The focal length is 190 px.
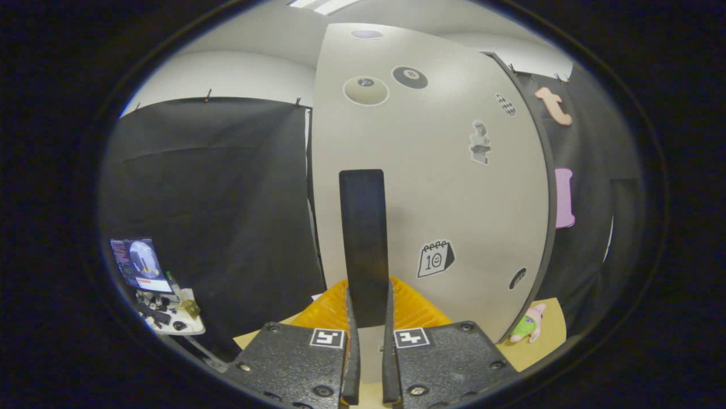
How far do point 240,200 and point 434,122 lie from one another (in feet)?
3.358

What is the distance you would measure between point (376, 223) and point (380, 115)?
4.67 inches

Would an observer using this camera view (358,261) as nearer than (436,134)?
Yes

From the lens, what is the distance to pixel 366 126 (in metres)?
0.159

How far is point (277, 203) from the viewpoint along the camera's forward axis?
101.5 centimetres

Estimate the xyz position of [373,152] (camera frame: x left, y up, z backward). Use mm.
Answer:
(-9, 52, -159)

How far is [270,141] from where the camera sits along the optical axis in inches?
38.95

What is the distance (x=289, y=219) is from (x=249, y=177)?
372 millimetres

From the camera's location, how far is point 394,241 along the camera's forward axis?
158 mm

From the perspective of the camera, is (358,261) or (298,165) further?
(298,165)

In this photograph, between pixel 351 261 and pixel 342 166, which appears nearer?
pixel 351 261

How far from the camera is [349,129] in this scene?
0.514ft

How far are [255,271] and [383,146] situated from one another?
107.3 cm

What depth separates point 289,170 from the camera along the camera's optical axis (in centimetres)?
107.0

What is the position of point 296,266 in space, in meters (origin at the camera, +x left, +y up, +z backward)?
(0.414, -0.433, -1.045)

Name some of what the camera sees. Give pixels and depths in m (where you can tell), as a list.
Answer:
- pale shoe cabinet door (432, 188): 0.162 m
- tall dark handle (363, 245): 0.121 m
- lit monitor (139, 265)
- calendar sticker (435, 258): 0.161 m
- orange ribbed mat (414, 308)
- small white table (180, 325)

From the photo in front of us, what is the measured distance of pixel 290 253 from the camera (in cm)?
103.4

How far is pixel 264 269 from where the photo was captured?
91.4 cm
